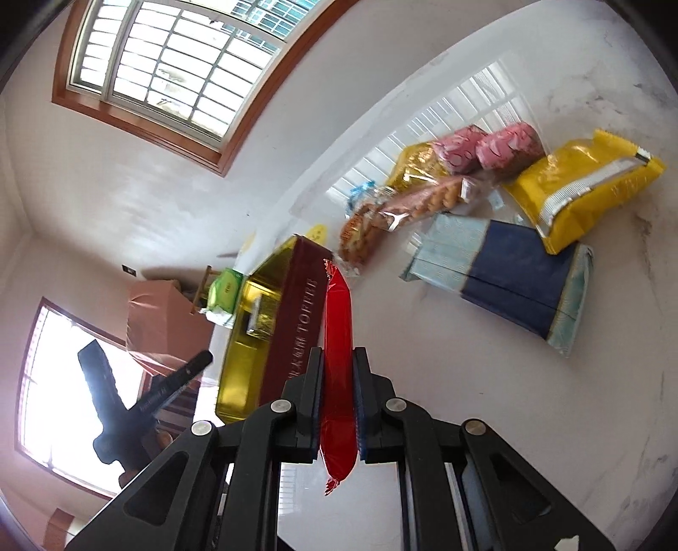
sensor-to-spot at pixel (158, 303) distance	200.4 centimeters
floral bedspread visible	0
table (x, y)	(487, 403)
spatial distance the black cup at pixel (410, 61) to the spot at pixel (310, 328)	not in this picture
